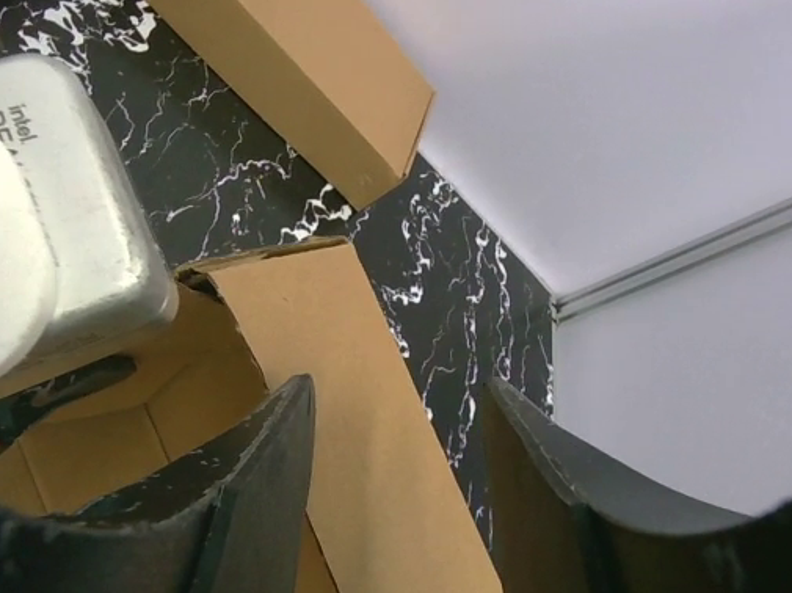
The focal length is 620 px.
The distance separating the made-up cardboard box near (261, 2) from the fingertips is 45 cm.
